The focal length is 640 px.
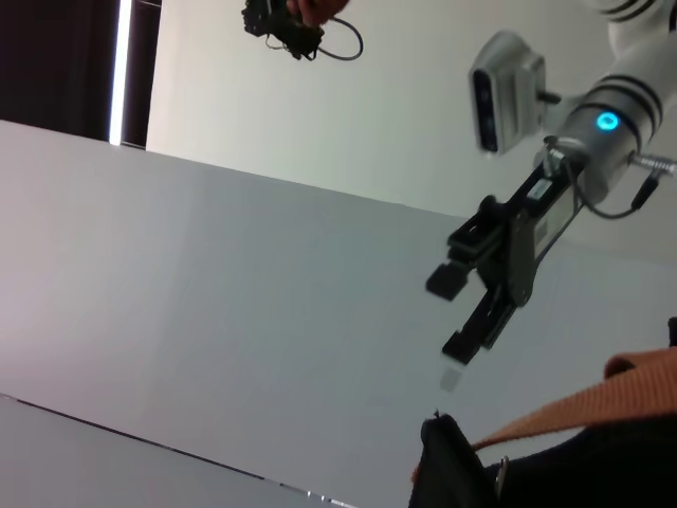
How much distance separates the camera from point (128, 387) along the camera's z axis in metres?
0.89

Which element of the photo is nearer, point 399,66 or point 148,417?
point 148,417

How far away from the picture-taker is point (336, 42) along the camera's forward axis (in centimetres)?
202.8

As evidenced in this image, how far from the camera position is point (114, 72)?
3208 mm

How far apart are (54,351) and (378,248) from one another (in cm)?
47.9

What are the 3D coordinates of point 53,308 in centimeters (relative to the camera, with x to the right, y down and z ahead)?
(-38.8, 7.2, 90.8)

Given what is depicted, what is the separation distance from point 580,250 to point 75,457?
67.1 centimetres

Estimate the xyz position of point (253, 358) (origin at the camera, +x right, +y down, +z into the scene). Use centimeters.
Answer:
(-10.2, 13.3, 84.6)

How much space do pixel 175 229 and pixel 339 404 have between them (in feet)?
1.04

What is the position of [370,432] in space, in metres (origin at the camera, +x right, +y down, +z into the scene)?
(0.050, 0.221, 0.815)

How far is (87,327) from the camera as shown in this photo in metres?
0.90

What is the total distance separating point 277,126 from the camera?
6.766ft

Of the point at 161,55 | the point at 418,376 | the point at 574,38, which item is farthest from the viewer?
the point at 161,55

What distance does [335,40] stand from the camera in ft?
6.66

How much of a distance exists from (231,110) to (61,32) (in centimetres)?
135.2

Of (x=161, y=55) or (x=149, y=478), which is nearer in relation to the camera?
(x=149, y=478)

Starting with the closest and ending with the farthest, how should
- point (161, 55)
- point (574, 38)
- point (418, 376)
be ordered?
point (418, 376) < point (574, 38) < point (161, 55)

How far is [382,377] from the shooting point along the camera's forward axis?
81.1 centimetres

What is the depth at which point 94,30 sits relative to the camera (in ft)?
10.28

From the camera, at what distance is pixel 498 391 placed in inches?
30.78

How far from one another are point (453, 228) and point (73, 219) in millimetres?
519

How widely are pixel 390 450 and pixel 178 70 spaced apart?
79.91 inches

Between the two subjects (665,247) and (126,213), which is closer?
(126,213)
